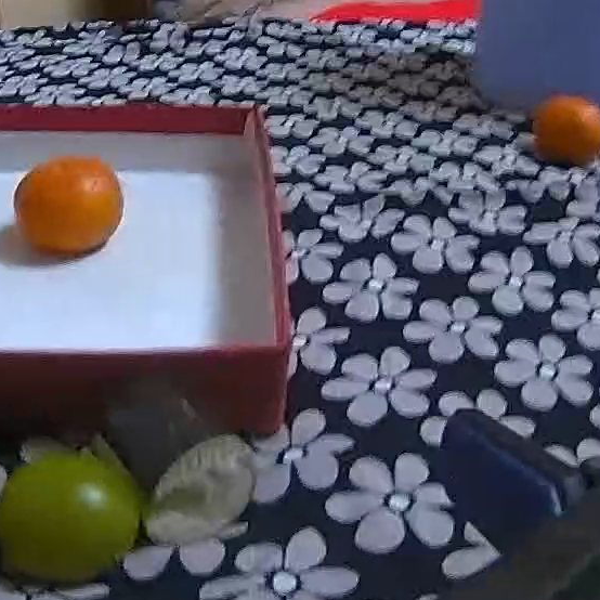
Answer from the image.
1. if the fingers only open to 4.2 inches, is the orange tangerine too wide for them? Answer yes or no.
no
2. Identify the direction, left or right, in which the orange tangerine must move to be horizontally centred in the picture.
right
